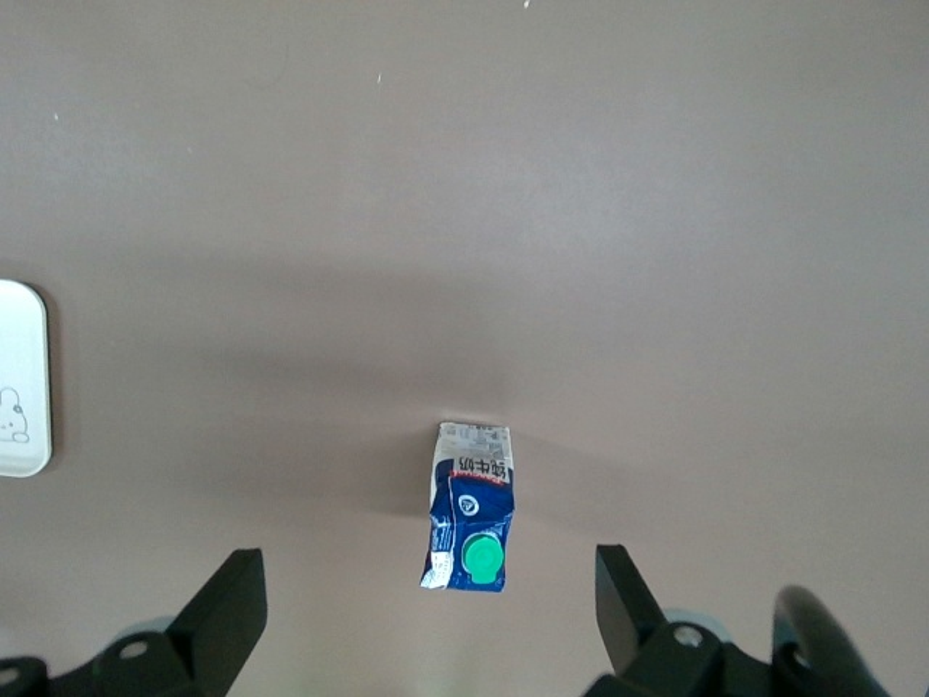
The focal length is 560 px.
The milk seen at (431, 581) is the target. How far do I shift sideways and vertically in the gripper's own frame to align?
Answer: left 15 mm and down 152 mm
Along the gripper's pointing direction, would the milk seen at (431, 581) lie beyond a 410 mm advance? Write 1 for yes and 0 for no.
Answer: 0
